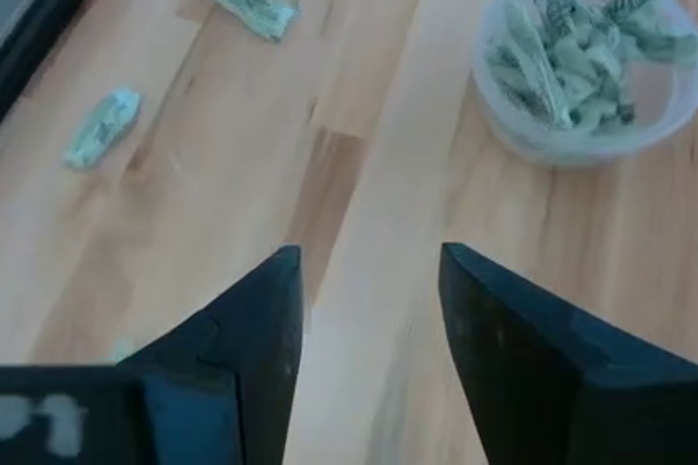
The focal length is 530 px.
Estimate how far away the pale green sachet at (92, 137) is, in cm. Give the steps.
Actual span ≈ 5.8 cm
Edge pixels: (68, 164), (136, 92)
Span in the image = √((136 - 68)² + (164 - 92)²) = 99 px
Distance = focal length · actual span / span in the image = 530 · 5.8 / 99 = 31.1 cm
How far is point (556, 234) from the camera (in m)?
0.263
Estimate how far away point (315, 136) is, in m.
0.302
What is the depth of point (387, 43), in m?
0.325
